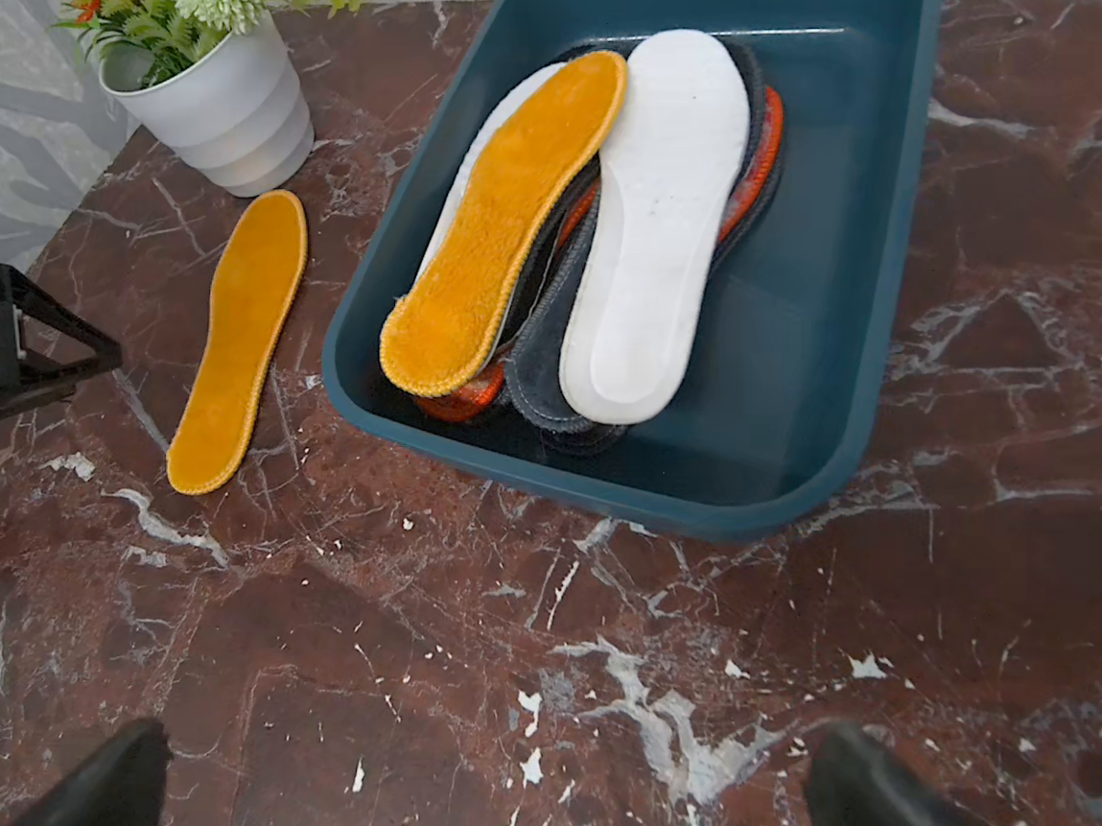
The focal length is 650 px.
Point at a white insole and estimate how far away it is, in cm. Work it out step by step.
Location: (673, 146)
Edge pixels: (599, 213), (714, 244)
Size in pixels = √((714 - 599)² + (244 - 213)²) = 119 px
Actual size ≈ 6.0 cm
Distance = focal length × actual size / size in pixels = 650 × 6.0 / 119 = 32.8 cm
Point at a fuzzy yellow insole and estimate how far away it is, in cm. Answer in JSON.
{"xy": [443, 321], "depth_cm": 32.7}
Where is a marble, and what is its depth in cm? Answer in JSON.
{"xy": [495, 705], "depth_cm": 29.6}
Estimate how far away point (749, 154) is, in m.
0.35
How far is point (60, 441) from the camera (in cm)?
47.3
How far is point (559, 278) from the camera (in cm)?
34.9
